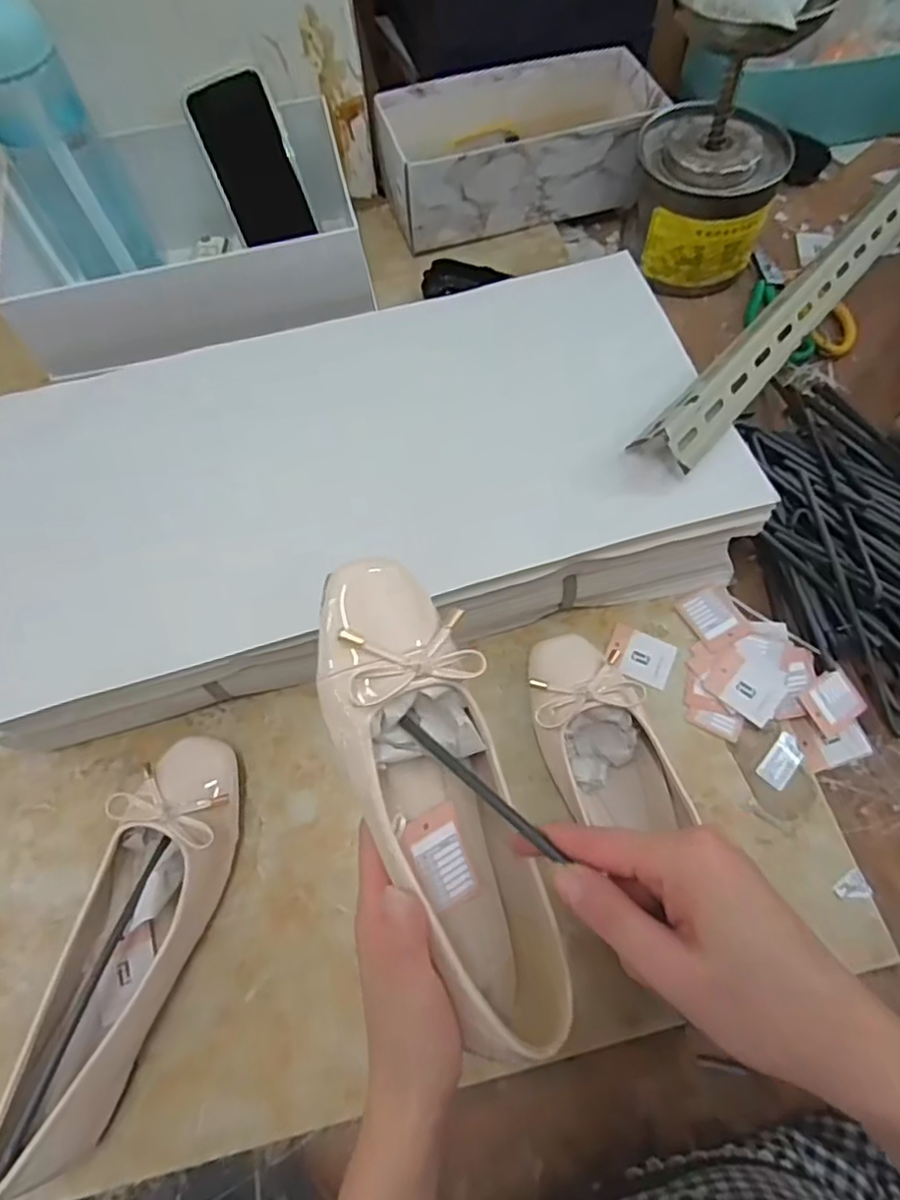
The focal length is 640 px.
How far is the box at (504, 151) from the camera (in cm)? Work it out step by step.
Endpoints: (379, 166), (669, 102)
Real span ≈ 30.9 cm
Apparent span = sqrt((669 - 379)^2 + (166 - 102)^2) = 297 px
Depth = focal length * real span / apparent span = 640 * 30.9 / 297 = 66.6 cm
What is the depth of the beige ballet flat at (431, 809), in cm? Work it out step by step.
Endpoints: (373, 562), (512, 1064)
Real span ≈ 25.3 cm
Apparent span = sqrt((512 - 373)^2 + (1064 - 562)^2) = 521 px
Depth = focal length * real span / apparent span = 640 * 25.3 / 521 = 31.1 cm
